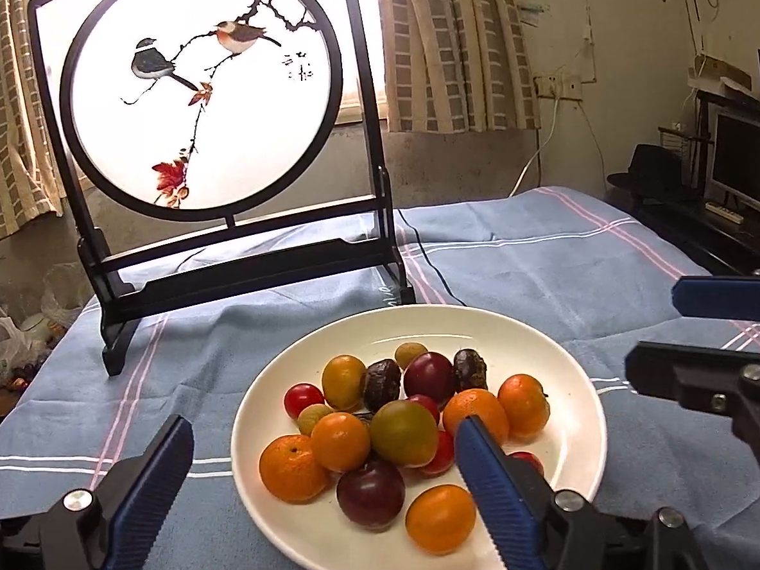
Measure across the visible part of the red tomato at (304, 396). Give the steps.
Real span ≈ 2.8 cm
Edge pixels: (285, 408), (318, 388)
Span in pixels = √((318 - 285)² + (408 - 388)²) = 39 px
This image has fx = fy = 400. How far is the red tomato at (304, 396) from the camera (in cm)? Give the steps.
Distance = focal length · real span / span in pixels = 400 · 2.8 / 39 = 28.7 cm
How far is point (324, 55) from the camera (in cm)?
34.5
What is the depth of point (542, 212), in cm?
57.9
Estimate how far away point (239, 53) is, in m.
0.326
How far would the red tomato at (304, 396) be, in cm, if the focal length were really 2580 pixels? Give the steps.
Distance = focal length · real span / span in pixels = 2580 · 2.8 / 39 = 185.2 cm
